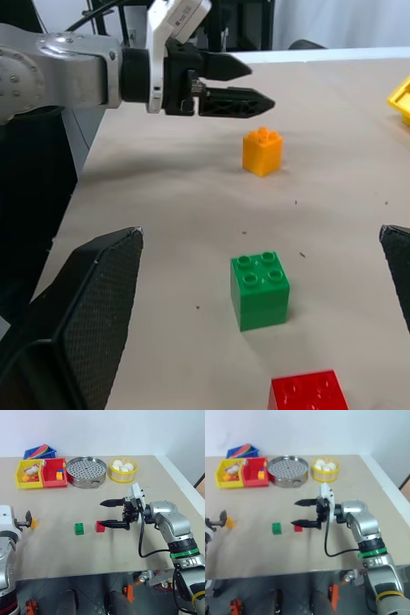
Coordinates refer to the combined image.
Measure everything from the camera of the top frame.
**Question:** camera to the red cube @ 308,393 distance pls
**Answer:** 15.4 centimeters.

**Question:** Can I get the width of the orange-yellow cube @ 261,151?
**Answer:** 4.2 centimeters.

